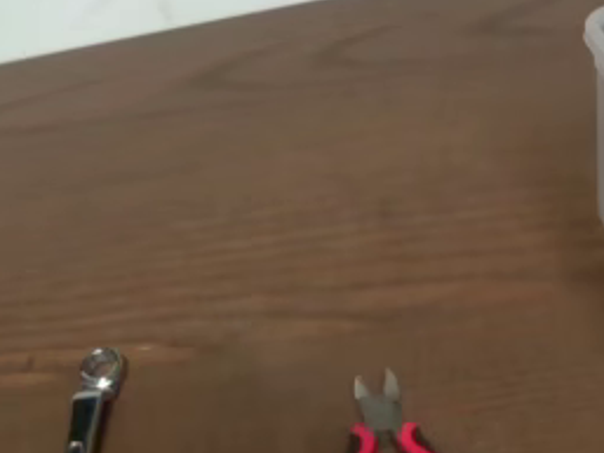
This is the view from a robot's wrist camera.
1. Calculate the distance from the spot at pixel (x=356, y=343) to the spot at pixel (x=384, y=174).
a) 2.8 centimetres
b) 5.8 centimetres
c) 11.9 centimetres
c)
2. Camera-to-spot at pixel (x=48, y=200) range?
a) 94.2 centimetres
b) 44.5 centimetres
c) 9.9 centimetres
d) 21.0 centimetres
b)
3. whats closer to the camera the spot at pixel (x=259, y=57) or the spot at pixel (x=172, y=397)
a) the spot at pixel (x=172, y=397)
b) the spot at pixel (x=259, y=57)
a)
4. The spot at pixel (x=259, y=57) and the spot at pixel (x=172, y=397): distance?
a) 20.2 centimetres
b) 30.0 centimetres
b)
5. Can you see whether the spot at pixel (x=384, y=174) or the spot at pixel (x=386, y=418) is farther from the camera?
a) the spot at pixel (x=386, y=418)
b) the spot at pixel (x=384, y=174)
b)
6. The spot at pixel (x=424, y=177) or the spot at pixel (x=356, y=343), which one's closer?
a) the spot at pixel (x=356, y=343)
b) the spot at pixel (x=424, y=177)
a)
